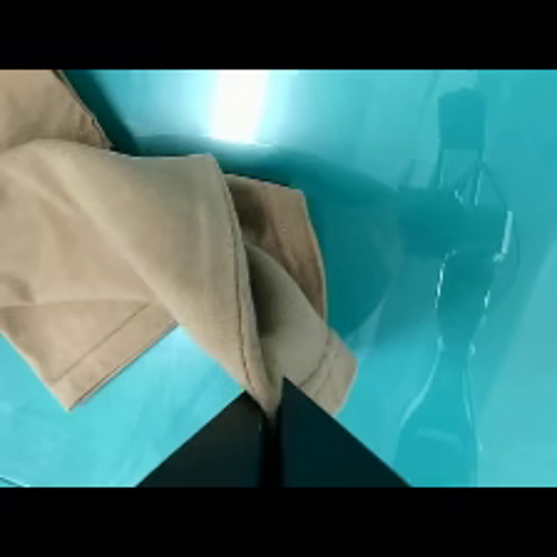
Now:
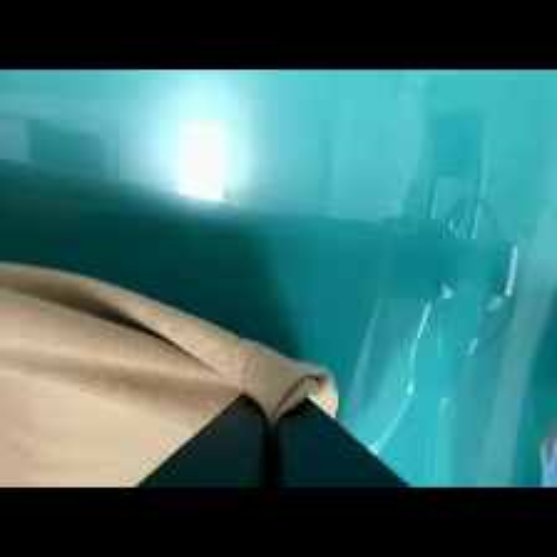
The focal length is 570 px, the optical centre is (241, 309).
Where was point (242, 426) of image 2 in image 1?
on the gripper
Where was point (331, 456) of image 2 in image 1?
on the gripper
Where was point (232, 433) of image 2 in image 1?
on the gripper
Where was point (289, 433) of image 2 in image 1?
on the gripper
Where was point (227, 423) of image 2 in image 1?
on the gripper
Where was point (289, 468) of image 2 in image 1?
on the gripper
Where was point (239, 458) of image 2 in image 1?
on the gripper
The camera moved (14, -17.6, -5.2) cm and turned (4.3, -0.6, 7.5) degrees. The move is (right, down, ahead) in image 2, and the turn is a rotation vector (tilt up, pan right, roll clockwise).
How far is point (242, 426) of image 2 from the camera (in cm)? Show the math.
Match in image 1: it moves with the camera, so can't triangulate
Estimated depth: about 13.1 cm
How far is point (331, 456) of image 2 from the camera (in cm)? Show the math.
Match in image 1: it moves with the camera, so can't triangulate
Estimated depth: about 11.7 cm
